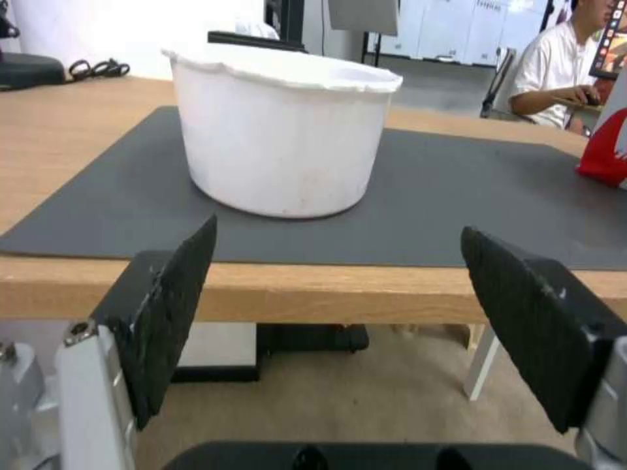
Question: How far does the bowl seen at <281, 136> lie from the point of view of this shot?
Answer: Approximately 257 millimetres.

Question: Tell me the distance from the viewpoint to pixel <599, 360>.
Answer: Approximately 73 millimetres.

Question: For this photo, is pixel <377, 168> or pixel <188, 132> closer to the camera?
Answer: Pixel <188, 132>.

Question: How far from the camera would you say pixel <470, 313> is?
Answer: Approximately 267 millimetres.

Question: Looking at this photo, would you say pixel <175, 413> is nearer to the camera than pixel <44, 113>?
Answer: No.

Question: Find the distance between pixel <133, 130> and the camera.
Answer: Approximately 434 millimetres.

